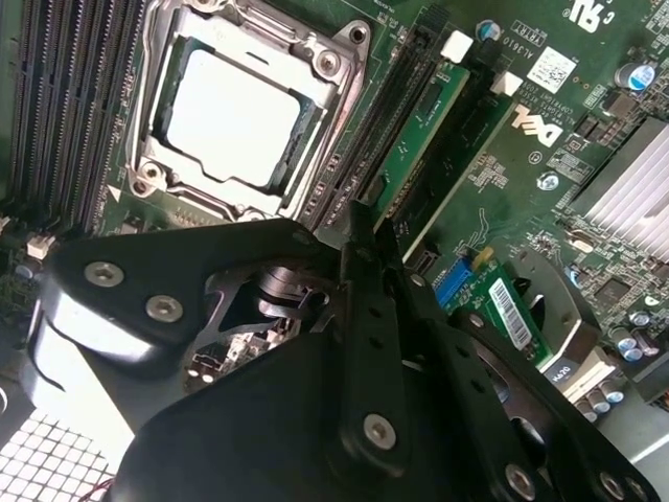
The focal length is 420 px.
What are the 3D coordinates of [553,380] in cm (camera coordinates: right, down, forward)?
(6.8, 4.1, 12.6)

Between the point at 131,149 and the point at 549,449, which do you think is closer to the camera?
the point at 549,449

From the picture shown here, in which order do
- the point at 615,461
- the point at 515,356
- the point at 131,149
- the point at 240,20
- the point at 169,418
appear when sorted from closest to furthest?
1. the point at 169,418
2. the point at 615,461
3. the point at 515,356
4. the point at 240,20
5. the point at 131,149

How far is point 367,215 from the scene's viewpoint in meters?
0.16

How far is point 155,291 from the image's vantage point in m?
0.08

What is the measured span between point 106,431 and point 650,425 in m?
0.24

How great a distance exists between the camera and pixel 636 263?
18.2 cm

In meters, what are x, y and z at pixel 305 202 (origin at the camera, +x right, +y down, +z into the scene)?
(-0.012, -0.019, 0.176)

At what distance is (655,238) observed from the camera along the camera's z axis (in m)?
0.16

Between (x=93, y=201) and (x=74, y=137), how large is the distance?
0.03 meters

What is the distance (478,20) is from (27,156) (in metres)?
0.19

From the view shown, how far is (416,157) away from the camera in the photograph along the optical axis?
0.477 feet

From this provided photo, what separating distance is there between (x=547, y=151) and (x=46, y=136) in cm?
20.2

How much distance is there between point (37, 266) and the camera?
0.659ft

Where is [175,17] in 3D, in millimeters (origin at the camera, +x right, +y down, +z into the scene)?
(-55, -80, 142)

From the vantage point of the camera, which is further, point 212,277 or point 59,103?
point 59,103

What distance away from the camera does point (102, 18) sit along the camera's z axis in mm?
146

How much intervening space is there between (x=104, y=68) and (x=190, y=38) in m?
0.04

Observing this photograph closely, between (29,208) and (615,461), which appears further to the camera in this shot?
(29,208)

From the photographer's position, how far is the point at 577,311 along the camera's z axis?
0.12 meters

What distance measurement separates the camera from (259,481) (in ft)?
0.19

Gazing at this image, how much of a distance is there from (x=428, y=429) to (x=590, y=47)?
14.2 cm

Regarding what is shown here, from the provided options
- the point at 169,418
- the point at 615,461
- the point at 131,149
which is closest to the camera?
the point at 169,418
